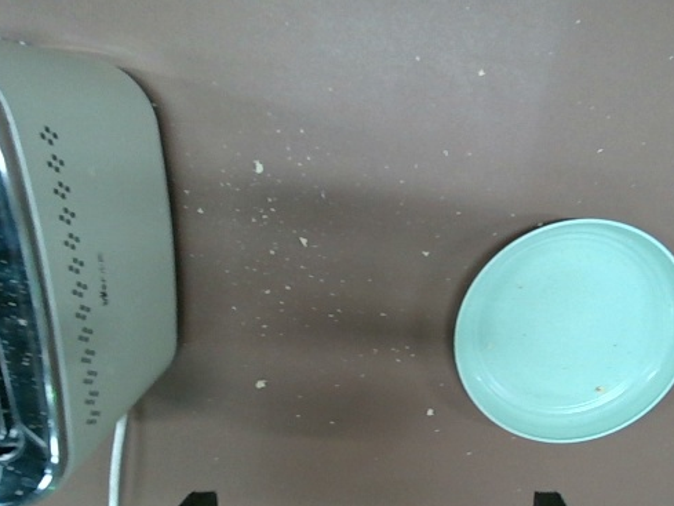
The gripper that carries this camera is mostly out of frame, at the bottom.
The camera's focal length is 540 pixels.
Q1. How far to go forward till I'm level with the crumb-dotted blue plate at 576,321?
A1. That'd be 29.6 cm.

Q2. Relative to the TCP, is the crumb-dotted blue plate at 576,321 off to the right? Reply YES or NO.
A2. YES.

